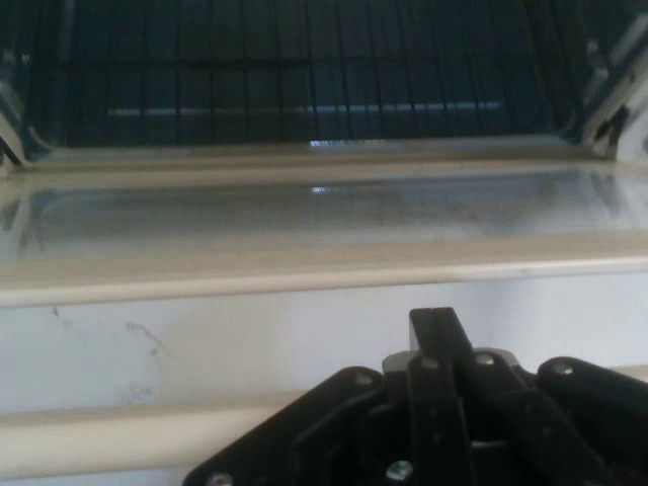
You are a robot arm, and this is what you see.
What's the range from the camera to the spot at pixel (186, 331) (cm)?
41.7
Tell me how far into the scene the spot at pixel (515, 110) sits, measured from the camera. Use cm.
46.0
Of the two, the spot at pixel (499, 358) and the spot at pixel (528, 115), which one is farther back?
spot at pixel (528, 115)
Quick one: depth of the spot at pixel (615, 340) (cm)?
43.6
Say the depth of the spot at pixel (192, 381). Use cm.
40.7
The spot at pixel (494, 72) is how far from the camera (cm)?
46.9
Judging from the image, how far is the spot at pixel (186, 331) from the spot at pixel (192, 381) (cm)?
3.4
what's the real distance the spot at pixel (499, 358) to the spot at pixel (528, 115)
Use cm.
36.2
